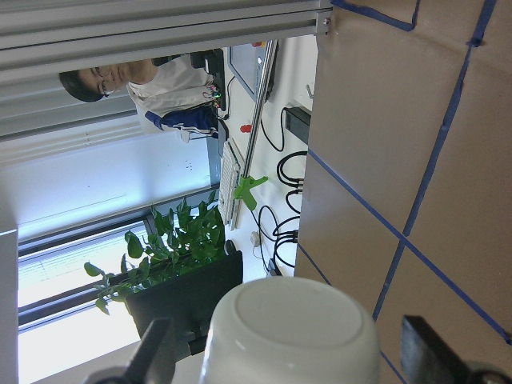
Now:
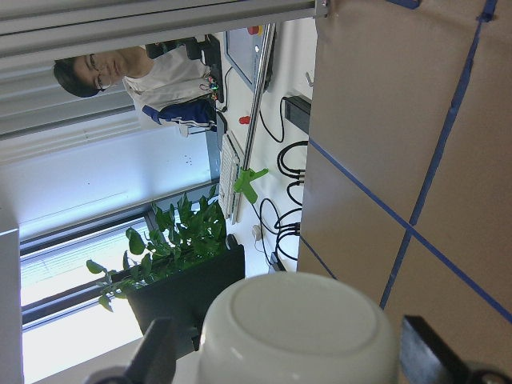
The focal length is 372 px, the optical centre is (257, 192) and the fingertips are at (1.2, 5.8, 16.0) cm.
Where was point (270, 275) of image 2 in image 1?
[268, 279]
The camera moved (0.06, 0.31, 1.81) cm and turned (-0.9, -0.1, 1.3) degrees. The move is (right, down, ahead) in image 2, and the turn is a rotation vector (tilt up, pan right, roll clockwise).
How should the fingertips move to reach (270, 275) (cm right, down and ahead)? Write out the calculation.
In image 1: (268, 279)
Lens distortion: small
Corrected for the turn = (268, 279) rotated by (0.9, 0.1, -1.3) degrees = (271, 273)
Shift in y = 273 - 275 = -2 px, too small to triangulate
Estimated depth ≈ 14.0 cm
Right of the camera = (x - centre x) * depth / focal length = (270 - 257) * 14.0 / 372 = 0.5 cm
Down from the camera = (y - centre y) * depth / focal length = (275 - 192) * 14.0 / 372 = 3.1 cm
Offset = (right, down, depth) - fingertips = (0.5, 3.1, 14.0) - (1.2, 5.8, 16.0) = (-0.7, -2.7, -2.0) cm
Between the fingers? no
